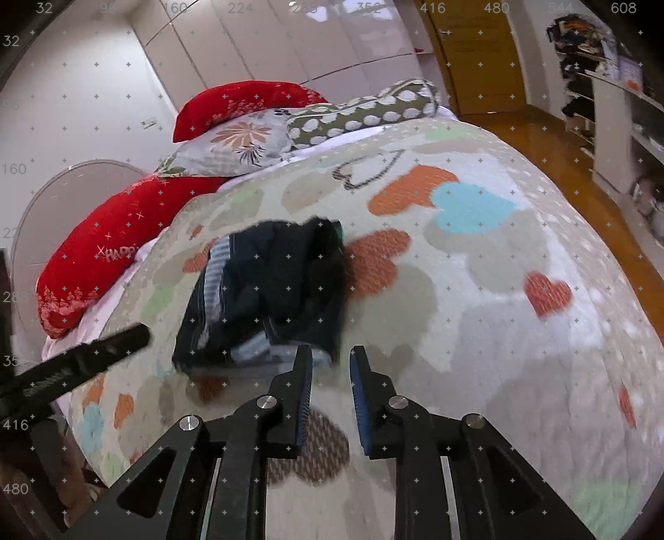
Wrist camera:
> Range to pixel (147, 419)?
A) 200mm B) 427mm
A) 200mm
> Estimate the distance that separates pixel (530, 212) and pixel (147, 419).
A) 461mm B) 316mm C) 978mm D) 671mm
A) 461mm
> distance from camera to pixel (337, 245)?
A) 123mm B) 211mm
B) 211mm
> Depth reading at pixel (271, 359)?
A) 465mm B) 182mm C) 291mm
B) 182mm
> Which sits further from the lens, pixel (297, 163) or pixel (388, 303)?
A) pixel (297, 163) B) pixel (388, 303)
A) pixel (297, 163)
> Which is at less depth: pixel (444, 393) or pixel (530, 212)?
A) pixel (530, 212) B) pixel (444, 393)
B) pixel (444, 393)
